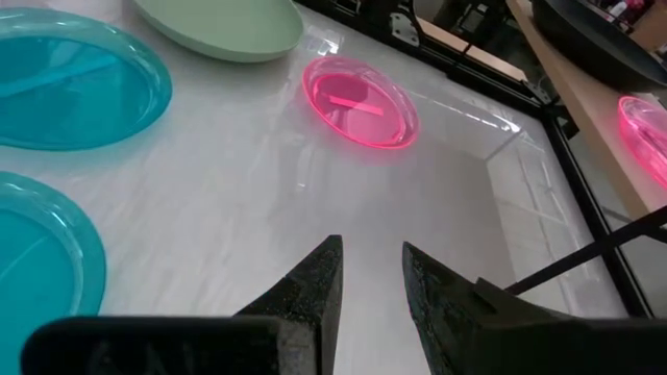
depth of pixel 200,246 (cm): 23.9
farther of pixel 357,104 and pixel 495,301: pixel 357,104
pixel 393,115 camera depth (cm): 42.7
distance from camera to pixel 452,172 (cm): 40.9
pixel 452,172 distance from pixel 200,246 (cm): 29.9
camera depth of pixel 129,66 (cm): 30.3
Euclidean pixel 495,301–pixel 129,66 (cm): 34.8
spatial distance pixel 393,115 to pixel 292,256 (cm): 24.5
